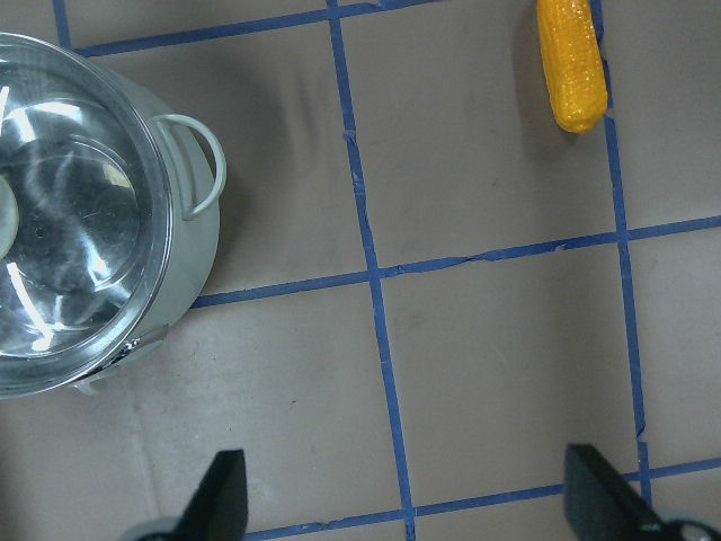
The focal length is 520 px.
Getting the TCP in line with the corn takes 6 inches right and 9 inches up.
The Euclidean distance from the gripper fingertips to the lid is 16 inches.
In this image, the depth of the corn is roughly 17 inches.
